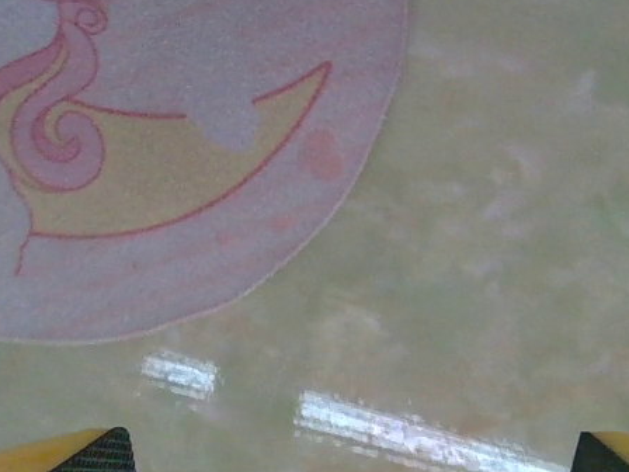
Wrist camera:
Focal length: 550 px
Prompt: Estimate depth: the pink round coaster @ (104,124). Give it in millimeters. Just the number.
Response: 137

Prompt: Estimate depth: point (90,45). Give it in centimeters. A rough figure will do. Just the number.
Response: 13

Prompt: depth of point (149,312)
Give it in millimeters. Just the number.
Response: 152

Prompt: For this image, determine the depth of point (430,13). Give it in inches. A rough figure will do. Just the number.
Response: 5

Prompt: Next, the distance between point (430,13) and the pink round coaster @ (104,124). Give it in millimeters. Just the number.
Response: 83

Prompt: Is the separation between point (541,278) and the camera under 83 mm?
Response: No

